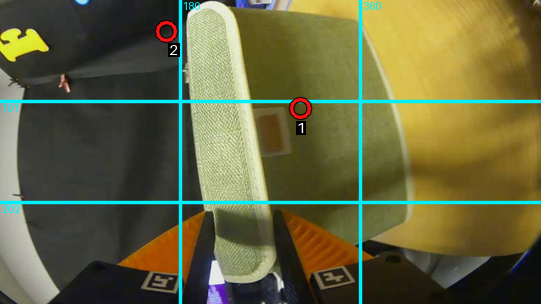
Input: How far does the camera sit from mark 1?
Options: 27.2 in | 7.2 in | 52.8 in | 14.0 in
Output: 7.2 in
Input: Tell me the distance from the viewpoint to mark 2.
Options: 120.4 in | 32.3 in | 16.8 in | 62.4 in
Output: 32.3 in
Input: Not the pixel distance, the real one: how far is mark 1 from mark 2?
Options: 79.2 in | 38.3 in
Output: 38.3 in
